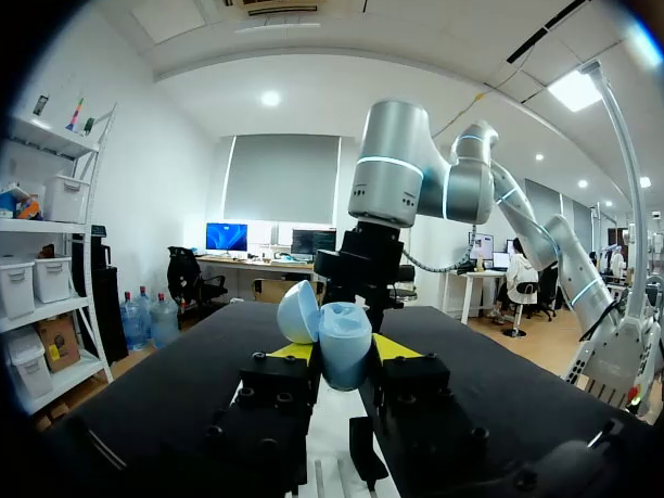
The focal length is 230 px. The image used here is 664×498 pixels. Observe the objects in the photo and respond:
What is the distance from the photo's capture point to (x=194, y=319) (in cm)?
196.7

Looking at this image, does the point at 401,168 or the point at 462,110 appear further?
the point at 462,110

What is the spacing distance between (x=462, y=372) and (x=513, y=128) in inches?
113.46

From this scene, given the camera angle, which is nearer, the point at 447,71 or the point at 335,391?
the point at 335,391

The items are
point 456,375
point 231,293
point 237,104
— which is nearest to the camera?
point 456,375

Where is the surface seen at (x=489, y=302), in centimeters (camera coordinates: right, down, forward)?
(232.9, 79.4, 273.9)

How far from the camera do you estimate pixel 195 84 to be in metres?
1.511

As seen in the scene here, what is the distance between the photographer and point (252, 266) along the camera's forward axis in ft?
7.197

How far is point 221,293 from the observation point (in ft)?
6.923

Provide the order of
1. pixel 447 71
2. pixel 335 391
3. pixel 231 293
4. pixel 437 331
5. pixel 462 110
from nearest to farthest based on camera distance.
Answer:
1. pixel 335 391
2. pixel 437 331
3. pixel 447 71
4. pixel 462 110
5. pixel 231 293

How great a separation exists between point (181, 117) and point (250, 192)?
1.393 m

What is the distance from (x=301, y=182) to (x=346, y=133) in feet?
2.968

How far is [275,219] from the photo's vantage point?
284.8 centimetres

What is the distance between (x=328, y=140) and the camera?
2.879 meters

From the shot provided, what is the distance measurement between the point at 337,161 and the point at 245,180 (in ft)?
4.165

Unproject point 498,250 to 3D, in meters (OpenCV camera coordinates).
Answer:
(2.475, 0.014, 2.756)

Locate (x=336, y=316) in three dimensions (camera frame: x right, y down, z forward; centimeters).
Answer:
(0.2, 3.3, 10.9)

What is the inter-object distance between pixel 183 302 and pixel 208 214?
1485 millimetres

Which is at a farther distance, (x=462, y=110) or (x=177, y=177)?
(x=177, y=177)

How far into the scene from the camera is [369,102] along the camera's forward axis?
6.603ft

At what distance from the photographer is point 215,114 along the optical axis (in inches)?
84.97

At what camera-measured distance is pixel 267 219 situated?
112.07 inches

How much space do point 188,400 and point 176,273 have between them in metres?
2.013
